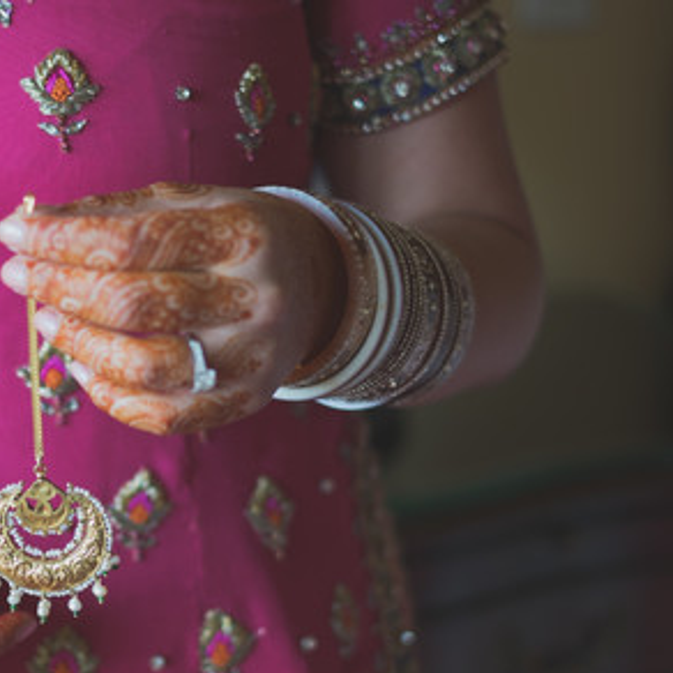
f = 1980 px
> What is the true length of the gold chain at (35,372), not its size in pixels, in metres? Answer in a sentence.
Physically, the gold chain at (35,372) is about 0.108 metres in length.
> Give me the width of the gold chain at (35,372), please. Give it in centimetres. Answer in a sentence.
To grasp the gold chain at (35,372), the gripper must open about 0.4 centimetres.
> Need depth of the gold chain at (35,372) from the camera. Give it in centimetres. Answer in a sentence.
The distance between the lens and the gold chain at (35,372) is 76.0 centimetres.
